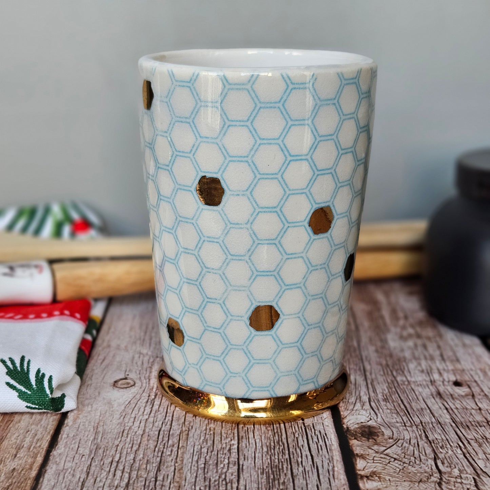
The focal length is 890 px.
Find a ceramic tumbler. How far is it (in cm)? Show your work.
Location: (254, 222)
Edge pixels: (251, 419), (259, 49)
Apparent size = √((259 - 251)² + (419 - 49)²) = 370 px
True size ≈ 12.6 cm
Depth = focal length × true size / apparent size = 890 × 12.6 / 370 = 30.3 cm
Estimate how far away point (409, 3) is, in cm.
43.1
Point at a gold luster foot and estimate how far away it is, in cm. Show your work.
Location: (253, 406)
Edge pixels: (163, 394), (338, 402)
Apparent size = √((338 - 163)² + (402 - 394)²) = 175 px
True size ≈ 6.3 cm
Depth = focal length × true size / apparent size = 890 × 6.3 / 175 = 32.0 cm
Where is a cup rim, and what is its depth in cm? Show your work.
Location: (259, 60)
Edge pixels: (139, 60), (373, 61)
Apparent size = √((373 - 139)² + (61 - 60)²) = 234 px
True size ≈ 8.7 cm
Depth = focal length × true size / apparent size = 890 × 8.7 / 234 = 33.1 cm
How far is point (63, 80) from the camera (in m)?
0.433
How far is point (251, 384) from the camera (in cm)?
31.7
